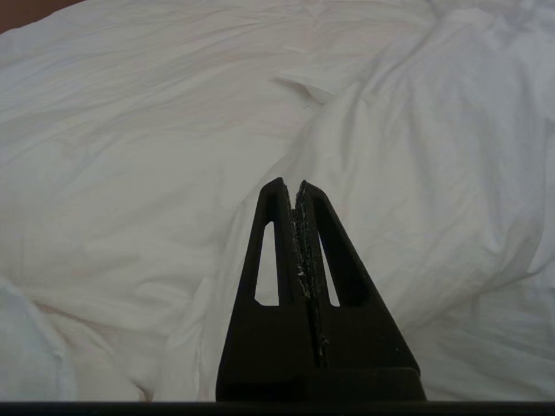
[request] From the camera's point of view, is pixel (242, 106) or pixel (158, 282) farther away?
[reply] pixel (242, 106)
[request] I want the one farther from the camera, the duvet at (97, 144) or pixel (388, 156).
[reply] the duvet at (97, 144)
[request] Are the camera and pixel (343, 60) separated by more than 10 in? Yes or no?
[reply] yes
